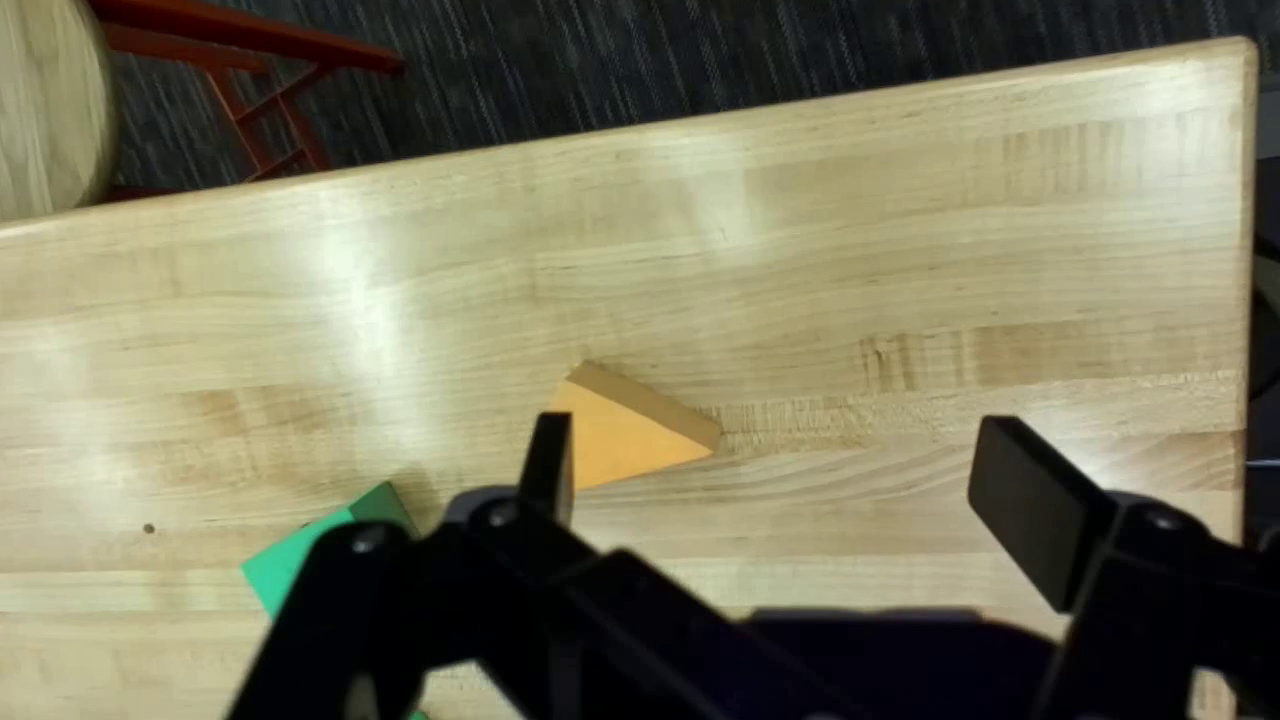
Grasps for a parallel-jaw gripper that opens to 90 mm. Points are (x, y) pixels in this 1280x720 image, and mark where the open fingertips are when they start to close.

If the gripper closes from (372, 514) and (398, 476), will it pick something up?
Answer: Yes

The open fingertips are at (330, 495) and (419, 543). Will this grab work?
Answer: No

